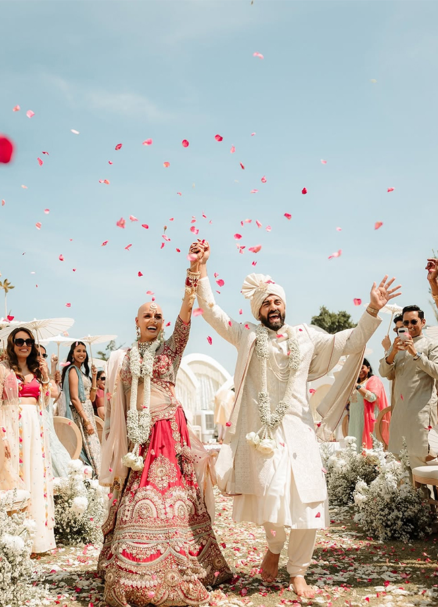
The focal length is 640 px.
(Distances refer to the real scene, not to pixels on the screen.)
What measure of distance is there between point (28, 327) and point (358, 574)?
6.12 metres

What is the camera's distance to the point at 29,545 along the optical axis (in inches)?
189

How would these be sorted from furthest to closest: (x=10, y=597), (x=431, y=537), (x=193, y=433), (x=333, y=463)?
(x=333, y=463) > (x=431, y=537) > (x=193, y=433) > (x=10, y=597)

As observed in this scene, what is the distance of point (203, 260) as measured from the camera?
5.45 meters

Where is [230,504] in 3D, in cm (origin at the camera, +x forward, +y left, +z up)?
(1035, -19, -327)

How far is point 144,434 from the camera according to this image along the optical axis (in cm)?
509

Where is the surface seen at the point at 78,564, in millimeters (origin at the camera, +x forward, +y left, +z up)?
(6141, 1357, -2522)

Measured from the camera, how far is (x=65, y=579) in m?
5.56

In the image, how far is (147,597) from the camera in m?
4.61

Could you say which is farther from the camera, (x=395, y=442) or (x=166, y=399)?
(x=395, y=442)

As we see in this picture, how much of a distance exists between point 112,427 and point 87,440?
510 centimetres

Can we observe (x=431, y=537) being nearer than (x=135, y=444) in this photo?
No

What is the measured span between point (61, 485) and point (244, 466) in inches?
116

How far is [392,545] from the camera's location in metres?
6.57

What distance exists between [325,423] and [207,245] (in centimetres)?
186

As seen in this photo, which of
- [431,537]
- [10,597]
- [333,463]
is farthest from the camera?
[333,463]

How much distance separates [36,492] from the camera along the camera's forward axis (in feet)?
21.6

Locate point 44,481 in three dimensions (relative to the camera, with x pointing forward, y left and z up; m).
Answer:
(6.67, 1.84, -1.86)

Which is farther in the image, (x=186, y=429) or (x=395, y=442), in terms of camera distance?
(x=395, y=442)

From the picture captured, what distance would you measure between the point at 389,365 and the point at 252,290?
284cm

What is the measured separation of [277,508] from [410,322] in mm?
3529

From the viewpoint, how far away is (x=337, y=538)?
708 cm

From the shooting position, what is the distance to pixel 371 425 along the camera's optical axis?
10.7 metres
